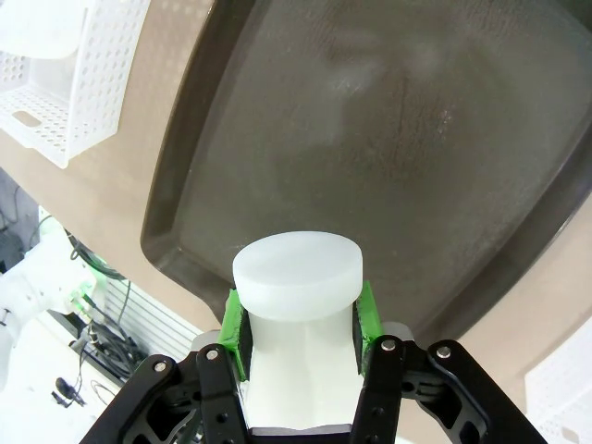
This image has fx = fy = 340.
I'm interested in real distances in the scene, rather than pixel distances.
The spot at 442,194 is how far from the spot at 384,190?
Answer:
1.7 inches
The tray located at 370,121 is how far from the spot at 402,19?
Answer:
2.9 inches
The spot at 36,169 is how far from the spot at 170,136?
Answer:
10.8 inches
The spot at 24,241 is how far from the spot at 349,154?
Answer:
99.8 inches
the depth at the tray located at 370,121?
Answer:
8.5 inches
The spot at 402,19: less than 3 inches from camera? Yes or no?
Answer:
no
